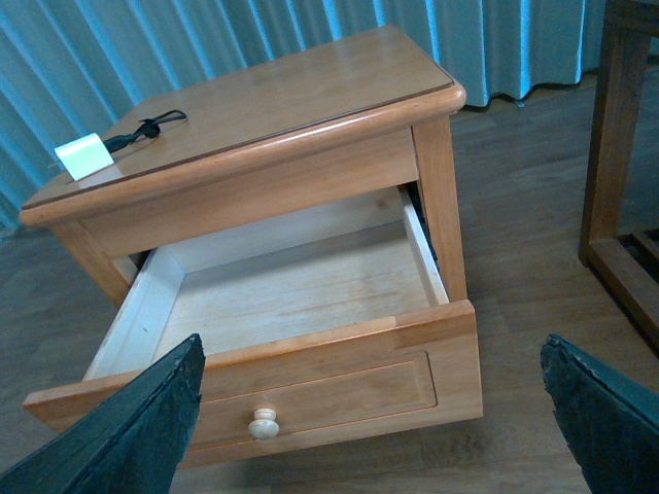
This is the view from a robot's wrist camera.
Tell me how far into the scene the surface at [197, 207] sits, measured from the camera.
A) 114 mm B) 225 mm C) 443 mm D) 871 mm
C)
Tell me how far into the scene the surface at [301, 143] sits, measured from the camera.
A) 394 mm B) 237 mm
A)
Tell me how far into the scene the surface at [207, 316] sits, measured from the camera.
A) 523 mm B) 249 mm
A)
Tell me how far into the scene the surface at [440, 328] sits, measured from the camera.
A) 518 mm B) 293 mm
B)
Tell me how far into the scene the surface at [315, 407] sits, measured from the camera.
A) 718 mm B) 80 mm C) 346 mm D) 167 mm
C)
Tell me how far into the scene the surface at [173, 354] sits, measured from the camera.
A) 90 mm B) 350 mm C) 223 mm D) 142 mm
A)
